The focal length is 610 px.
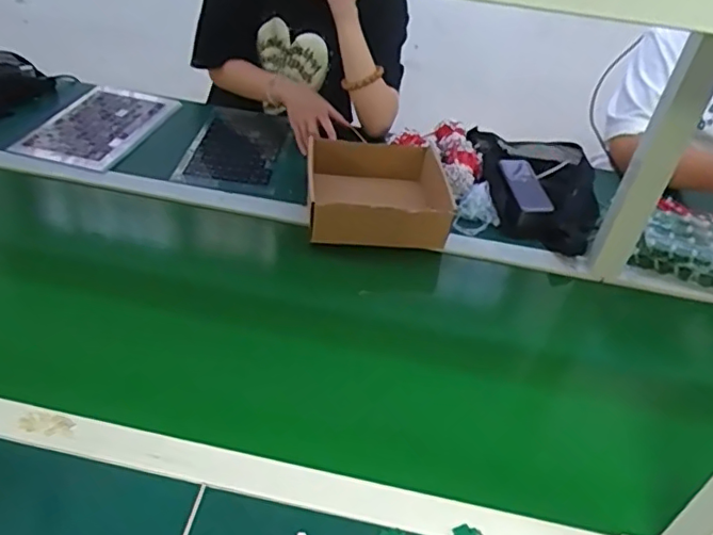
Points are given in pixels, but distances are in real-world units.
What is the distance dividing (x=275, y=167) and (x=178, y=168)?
0.536 feet

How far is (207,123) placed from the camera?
3.591ft

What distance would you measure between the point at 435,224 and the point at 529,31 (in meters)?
1.127

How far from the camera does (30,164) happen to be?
3.253 ft

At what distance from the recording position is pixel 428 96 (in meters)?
1.864

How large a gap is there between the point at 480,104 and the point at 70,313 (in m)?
1.311

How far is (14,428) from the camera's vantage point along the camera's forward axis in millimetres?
582

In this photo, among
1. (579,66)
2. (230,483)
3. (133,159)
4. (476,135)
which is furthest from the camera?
(579,66)

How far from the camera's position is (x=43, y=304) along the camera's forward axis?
102.2 centimetres

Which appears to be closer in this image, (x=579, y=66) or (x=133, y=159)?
(x=133, y=159)

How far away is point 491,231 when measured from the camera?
38.03 inches

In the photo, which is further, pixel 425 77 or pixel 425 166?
pixel 425 77

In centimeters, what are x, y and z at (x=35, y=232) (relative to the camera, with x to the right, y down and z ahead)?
(-61.6, -6.7, 114.4)

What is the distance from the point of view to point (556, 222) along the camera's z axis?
0.938 metres

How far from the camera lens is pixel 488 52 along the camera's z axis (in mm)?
1801

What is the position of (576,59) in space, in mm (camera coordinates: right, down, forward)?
(614, -584, 1759)

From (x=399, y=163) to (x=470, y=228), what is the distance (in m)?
0.165

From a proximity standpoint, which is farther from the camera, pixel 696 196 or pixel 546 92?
pixel 546 92

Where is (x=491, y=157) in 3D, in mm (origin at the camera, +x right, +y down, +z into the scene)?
(221, -181, 1020)

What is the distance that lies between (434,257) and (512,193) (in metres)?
0.166

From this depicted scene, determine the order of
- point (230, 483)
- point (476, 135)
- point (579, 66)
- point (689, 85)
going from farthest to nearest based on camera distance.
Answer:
1. point (579, 66)
2. point (476, 135)
3. point (689, 85)
4. point (230, 483)

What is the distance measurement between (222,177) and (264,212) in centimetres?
10.1

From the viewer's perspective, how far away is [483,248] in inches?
36.69
